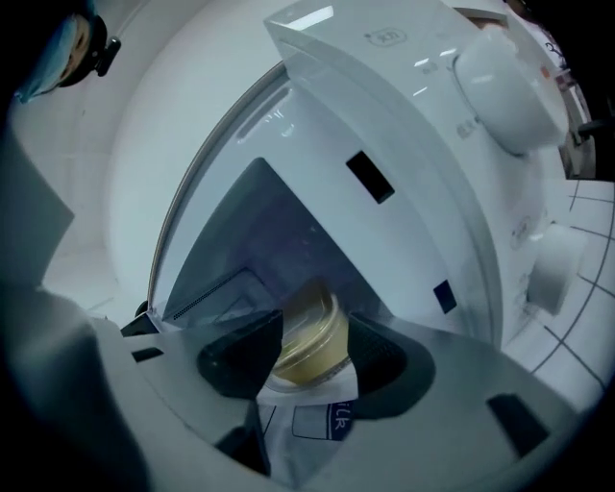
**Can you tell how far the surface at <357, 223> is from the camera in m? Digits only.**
0.063

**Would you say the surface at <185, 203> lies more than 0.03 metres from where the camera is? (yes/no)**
Yes

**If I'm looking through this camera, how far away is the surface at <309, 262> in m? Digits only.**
0.370

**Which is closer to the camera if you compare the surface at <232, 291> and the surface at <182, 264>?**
surface at <182, 264>

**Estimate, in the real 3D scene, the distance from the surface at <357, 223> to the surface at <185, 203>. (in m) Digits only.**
0.110

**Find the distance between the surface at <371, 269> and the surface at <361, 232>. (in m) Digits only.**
0.019

